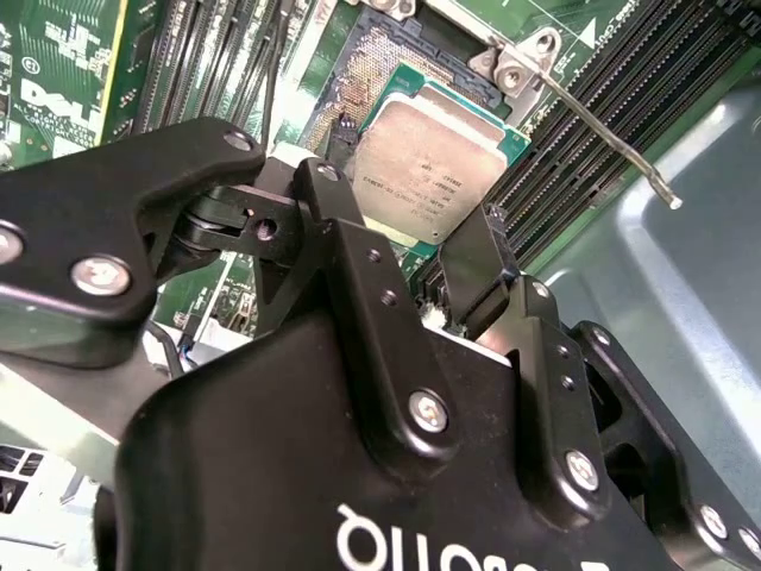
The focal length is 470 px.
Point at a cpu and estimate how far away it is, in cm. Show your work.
Position in the image: (431, 168)
Edges: (386, 225), (466, 99)
Size in pixels = √((466 − 386)² + (225 − 99)²) = 149 px
True size ≈ 4.7 cm
Distance from the camera = focal length × true size / size in pixels = 470 × 4.7 / 149 = 14.8 cm
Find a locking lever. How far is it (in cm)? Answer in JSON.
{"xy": [599, 124], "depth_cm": 11.6}
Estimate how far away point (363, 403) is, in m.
0.069
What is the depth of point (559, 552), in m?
0.068
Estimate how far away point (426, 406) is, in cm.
6.8
